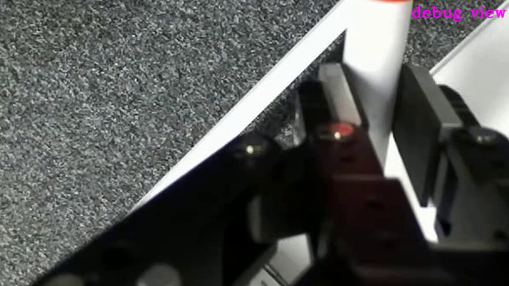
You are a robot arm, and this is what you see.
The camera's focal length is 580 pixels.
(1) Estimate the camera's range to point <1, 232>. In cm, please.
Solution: ~103.5 centimeters
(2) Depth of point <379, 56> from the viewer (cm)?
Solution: ~16.4 centimeters
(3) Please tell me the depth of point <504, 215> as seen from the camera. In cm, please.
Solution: ~10.6 centimeters
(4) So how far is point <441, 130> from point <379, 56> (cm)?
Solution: ~3.3 centimeters
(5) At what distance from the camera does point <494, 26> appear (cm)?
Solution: ~25.5 centimeters
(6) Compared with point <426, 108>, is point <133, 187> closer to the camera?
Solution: Nope
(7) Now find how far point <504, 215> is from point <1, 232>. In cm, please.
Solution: ~106.1 centimeters
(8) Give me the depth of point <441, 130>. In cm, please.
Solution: ~14.1 centimeters
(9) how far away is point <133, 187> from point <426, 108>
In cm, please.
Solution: ~90.4 centimeters
